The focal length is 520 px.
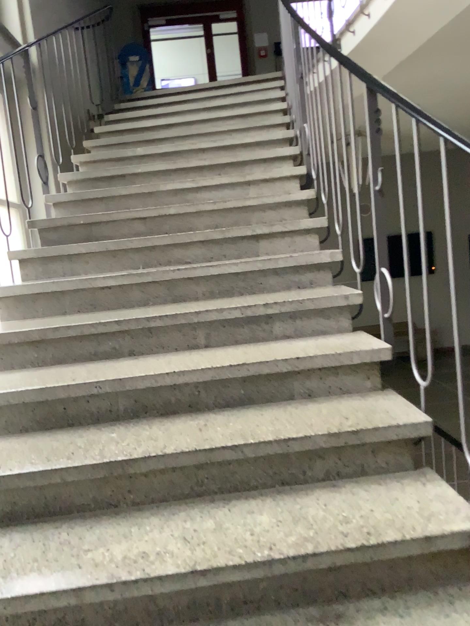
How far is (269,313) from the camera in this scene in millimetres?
2062

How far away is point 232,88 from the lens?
4.89 m

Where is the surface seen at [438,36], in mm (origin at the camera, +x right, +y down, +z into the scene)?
(1399, -1847, 3543)

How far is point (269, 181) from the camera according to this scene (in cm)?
311

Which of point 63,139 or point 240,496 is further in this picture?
point 63,139

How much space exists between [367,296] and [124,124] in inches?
125

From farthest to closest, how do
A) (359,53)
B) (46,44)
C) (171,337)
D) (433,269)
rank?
(359,53), (46,44), (171,337), (433,269)

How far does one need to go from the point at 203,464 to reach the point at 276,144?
8.80 ft

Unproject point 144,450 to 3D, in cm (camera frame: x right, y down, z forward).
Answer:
(-26, 42, 149)

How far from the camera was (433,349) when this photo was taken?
154 cm

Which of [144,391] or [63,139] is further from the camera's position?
[63,139]

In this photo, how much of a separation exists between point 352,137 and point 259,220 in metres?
0.83

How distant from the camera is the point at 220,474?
149 cm

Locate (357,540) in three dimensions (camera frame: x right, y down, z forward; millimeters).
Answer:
(290, 552, 1217)

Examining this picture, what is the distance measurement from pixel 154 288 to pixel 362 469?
49.1 inches

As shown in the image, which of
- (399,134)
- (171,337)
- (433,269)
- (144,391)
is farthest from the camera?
(171,337)

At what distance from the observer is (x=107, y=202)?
10.1 ft

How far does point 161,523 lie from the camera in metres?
1.38

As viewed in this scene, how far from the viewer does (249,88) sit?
479cm

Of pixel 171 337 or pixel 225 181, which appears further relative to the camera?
pixel 225 181

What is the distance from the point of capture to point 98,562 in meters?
1.23

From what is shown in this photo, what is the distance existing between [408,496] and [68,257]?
1.97 metres

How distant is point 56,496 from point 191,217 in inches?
69.6
